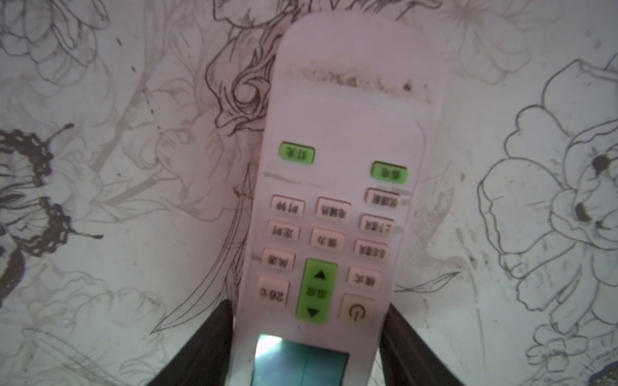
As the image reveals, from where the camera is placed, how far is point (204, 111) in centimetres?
8.8

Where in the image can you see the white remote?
(337,133)

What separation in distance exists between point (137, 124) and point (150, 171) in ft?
0.061

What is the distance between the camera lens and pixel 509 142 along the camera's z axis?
0.087m

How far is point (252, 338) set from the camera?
0.081m

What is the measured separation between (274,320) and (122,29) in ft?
0.393

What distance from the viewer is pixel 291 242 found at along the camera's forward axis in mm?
75

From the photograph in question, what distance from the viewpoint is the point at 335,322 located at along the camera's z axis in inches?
3.08

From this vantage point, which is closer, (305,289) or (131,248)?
(305,289)

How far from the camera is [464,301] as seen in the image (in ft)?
0.315

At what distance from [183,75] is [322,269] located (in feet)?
0.289

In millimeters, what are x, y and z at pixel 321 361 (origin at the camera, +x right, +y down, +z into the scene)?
(7, 61, 81)

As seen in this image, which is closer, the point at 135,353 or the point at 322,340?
the point at 322,340

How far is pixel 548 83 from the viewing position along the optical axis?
83 millimetres

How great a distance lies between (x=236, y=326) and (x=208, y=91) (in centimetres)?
8.6

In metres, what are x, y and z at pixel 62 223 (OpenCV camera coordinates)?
(-0.107, 0.015, 0.096)

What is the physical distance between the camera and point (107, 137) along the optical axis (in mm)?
91
